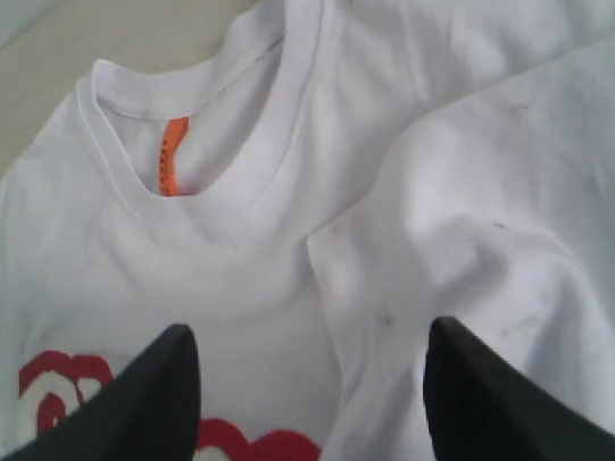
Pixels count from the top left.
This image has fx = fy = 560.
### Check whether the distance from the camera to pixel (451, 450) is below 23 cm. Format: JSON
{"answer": true}

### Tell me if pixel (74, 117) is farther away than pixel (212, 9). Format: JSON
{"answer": true}

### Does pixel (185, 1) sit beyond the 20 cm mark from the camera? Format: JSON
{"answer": true}

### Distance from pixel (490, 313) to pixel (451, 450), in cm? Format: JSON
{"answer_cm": 6.1}

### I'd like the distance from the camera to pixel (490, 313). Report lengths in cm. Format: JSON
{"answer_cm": 15.4}

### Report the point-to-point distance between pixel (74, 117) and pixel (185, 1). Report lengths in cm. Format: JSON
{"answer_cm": 10.4}

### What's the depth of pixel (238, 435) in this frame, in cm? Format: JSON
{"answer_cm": 22.3}

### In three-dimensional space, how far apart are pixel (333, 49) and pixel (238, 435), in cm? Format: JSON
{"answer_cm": 15.1}

